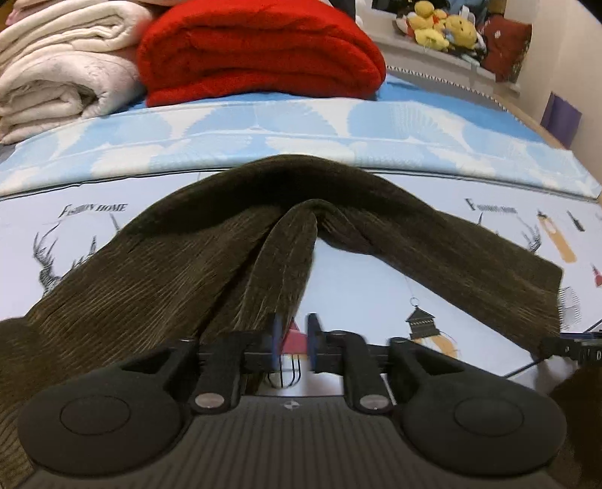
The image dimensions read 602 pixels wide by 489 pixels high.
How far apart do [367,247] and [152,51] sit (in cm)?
54.4

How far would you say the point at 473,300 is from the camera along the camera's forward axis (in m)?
0.199

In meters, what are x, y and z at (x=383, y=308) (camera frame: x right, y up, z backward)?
(0.061, -0.046, -0.202)

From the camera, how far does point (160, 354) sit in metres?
0.082

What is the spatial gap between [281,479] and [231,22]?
59.9 centimetres

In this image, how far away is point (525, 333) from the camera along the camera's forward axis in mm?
175

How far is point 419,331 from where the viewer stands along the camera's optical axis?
19.0 cm

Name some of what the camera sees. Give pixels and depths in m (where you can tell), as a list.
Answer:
- folded red blanket [263, 52]: 0.471 m
- light blue sheet band [338, 127]

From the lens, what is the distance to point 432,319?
0.197m

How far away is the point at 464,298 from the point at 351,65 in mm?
534

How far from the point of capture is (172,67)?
17.54 inches

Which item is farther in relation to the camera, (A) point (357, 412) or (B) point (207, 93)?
(B) point (207, 93)

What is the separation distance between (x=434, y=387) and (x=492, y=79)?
1.560 metres

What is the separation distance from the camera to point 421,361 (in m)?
0.083

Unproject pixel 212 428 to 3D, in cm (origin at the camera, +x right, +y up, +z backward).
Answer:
(-1.9, -3.9, -4.9)

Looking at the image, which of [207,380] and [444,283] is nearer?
[207,380]

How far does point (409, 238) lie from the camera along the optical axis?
0.224m

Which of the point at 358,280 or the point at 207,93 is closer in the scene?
the point at 358,280
